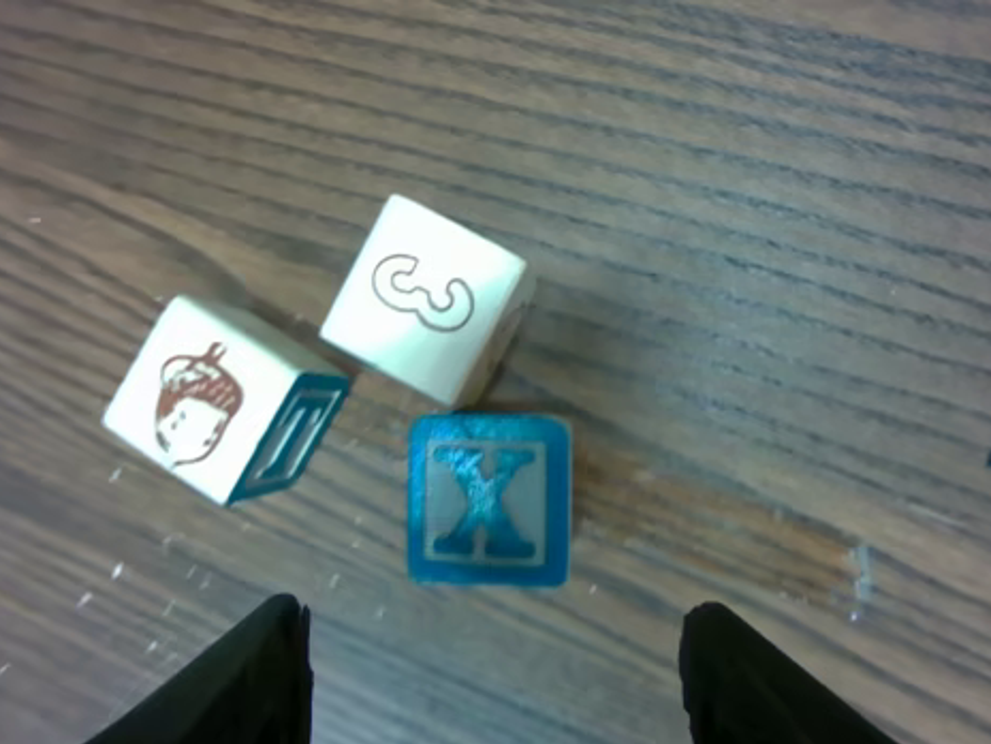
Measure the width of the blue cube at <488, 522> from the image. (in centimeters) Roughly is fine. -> About 3 cm.
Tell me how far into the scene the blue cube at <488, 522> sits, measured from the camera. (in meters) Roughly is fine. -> 0.13 m, roughly.
